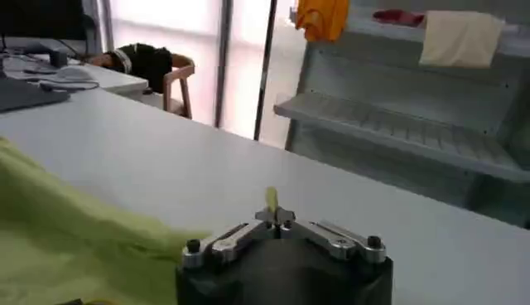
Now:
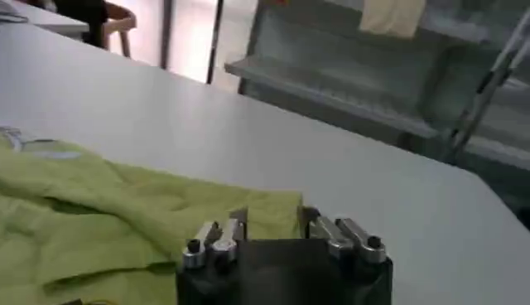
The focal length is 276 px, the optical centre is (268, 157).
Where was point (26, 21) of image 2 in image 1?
[97, 86]
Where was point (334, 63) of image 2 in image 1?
[393, 97]
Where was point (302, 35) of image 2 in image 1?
[356, 70]
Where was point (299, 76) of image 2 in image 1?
[353, 114]
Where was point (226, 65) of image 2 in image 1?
[275, 107]
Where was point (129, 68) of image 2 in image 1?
[175, 127]
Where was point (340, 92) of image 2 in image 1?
[401, 130]
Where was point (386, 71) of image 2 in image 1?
[456, 103]
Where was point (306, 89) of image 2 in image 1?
[361, 129]
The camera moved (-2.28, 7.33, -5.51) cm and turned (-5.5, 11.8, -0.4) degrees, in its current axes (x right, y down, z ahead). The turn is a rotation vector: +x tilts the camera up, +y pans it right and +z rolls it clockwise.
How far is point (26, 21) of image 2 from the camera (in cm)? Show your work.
Match in image 1: (97, 86)
Lens distortion: small
Without the rotation = (97, 86) rotated by (5.5, -11.8, 0.4) degrees = (-2, 40)
Shift in x = -2 - 26 = -28 px
Pixels from centre = -2 - 268 = -270 px
Depth = (focal length × move right - pixels from centre × move ahead) / shift = (276 × (-2.28) - (-270) × (-5.51)) / (-28) = (-629.28 - 1487.7) / (-28) = -2116.98 / (-28) = 75.6 cm
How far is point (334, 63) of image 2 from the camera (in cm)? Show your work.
Match in image 1: (393, 97)
Lens distortion: small
Without the rotation = (393, 97) rotated by (5.5, -11.8, 0.4) degrees = (332, 74)
Shift in y = 74 - 63 = 11 px
Pixels from centre = 74 - 157 = -83 px
Depth = (focal length × move down - pixels from centre × move ahead) / shift = (276 × 7.33 - (-83) × (-5.51)) / 11 = (2023.08 - 457.33) / 11 = 1565.75 / 11 = 142.3 cm
